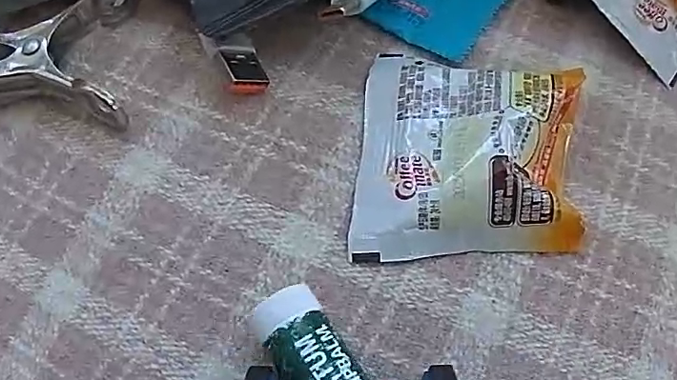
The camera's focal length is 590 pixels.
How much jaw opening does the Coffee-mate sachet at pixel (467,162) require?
0.052 m
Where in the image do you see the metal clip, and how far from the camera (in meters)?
(0,67), 0.140 m
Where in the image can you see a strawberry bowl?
I don't see the strawberry bowl anywhere in the frame.
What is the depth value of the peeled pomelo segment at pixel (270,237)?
I don't see a peeled pomelo segment.
